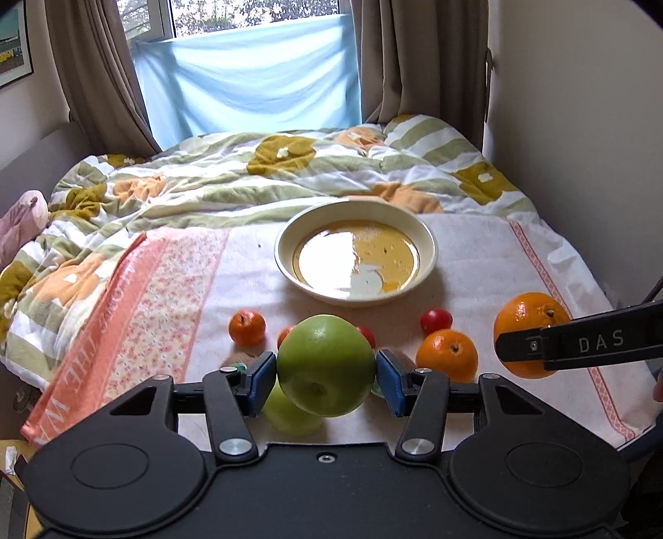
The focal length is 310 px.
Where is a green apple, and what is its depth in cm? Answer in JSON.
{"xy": [325, 362], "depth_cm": 12.7}
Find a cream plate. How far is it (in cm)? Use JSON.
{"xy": [332, 236], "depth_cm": 42.6}
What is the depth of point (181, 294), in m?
0.379
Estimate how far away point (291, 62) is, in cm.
123.0
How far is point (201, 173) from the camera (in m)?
1.021
